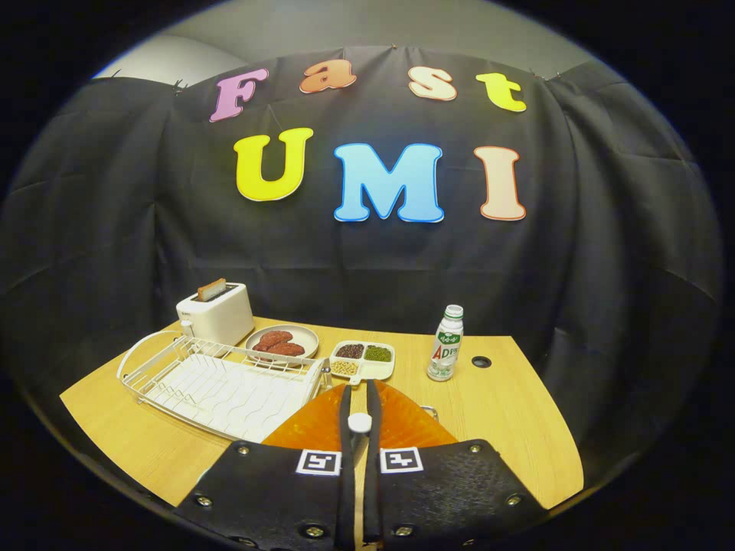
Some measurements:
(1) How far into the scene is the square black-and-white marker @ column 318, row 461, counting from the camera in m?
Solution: about 0.056 meters
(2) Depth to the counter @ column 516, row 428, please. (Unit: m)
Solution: about 0.325 meters
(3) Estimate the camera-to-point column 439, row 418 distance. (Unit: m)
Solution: about 0.390 meters
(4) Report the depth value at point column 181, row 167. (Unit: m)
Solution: about 0.751 meters
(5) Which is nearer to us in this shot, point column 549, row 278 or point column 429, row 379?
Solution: point column 429, row 379
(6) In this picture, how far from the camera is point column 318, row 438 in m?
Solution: about 0.074 meters
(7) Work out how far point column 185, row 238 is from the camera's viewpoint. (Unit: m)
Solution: about 0.817 meters
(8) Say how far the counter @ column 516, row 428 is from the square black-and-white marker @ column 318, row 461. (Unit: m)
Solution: about 0.483 meters
